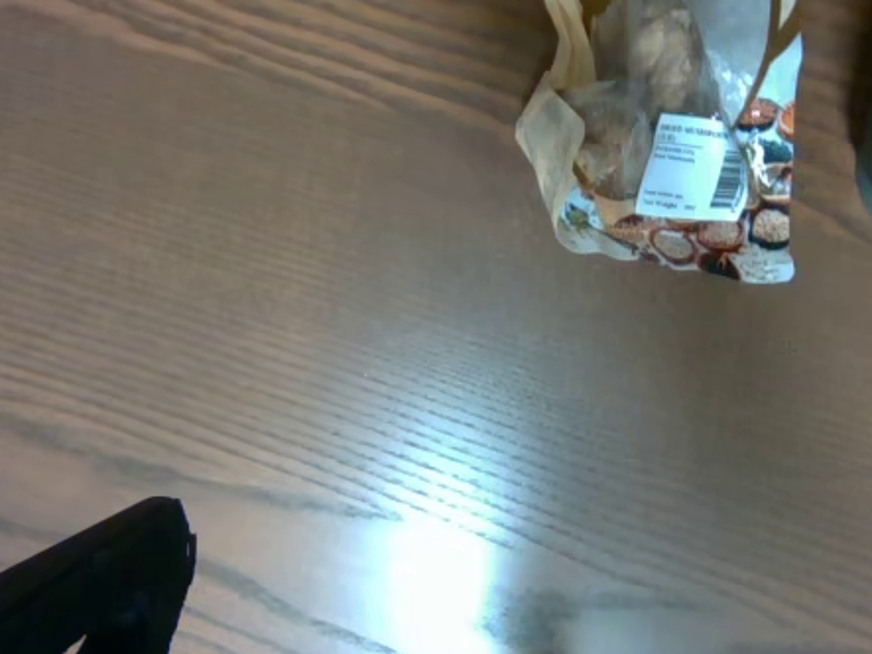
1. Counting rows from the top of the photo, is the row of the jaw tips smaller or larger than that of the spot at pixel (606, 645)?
Smaller.
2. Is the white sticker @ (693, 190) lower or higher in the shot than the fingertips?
Higher.
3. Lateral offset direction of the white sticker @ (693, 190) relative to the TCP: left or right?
Right.
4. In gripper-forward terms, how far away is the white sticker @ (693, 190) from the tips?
0.182 meters.
